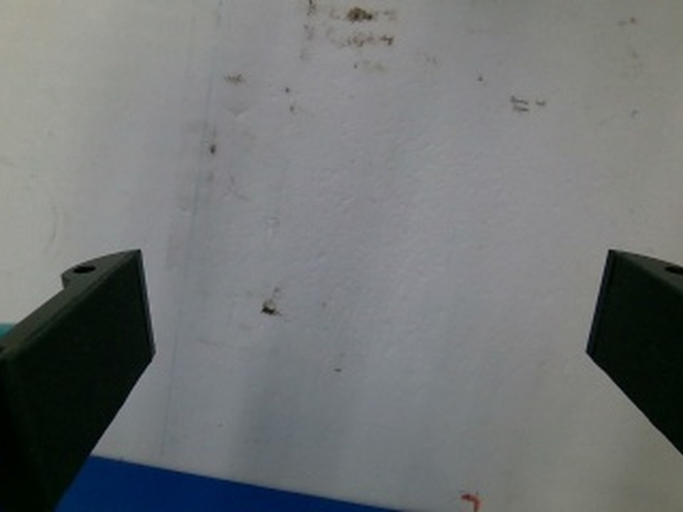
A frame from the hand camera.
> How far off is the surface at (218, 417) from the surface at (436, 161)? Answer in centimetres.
Approx. 15.5 centimetres.
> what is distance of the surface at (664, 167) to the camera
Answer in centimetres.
Approx. 21.2 centimetres.
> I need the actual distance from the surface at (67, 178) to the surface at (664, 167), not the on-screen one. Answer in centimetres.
Approx. 26.9 centimetres.
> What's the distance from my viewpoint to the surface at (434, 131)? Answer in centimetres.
Approx. 20.6 centimetres.
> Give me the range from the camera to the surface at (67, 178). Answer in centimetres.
Approx. 20.3 centimetres.
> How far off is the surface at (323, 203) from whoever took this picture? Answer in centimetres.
Approx. 20.8 centimetres.
